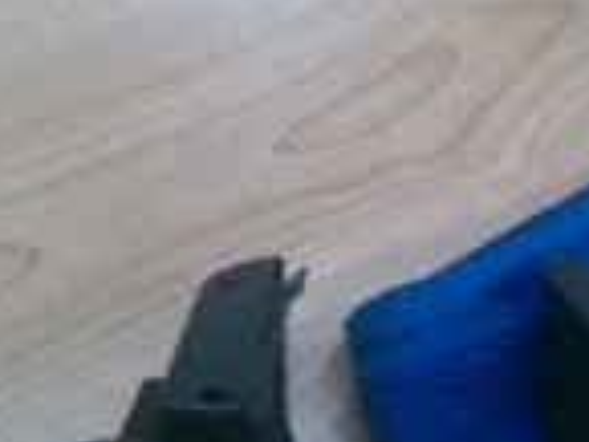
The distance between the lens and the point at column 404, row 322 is 9.8 centimetres.
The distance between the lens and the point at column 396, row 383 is 9.3 centimetres.
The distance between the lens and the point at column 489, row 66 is 14.7 centimetres.
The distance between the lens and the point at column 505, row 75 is 14.6 centimetres.
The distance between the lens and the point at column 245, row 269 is 10.2 centimetres.
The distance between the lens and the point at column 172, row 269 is 12.1 centimetres.
